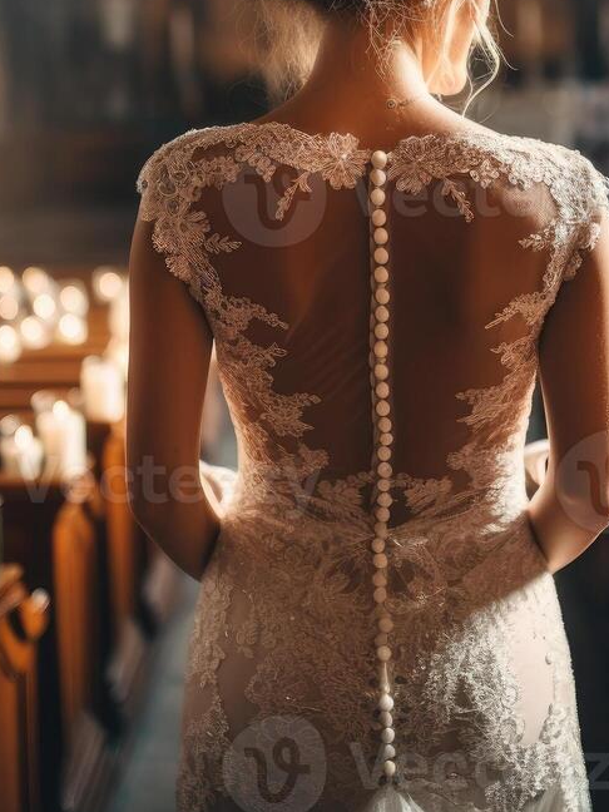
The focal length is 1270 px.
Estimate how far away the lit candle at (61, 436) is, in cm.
354.7
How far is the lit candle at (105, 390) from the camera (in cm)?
417.6
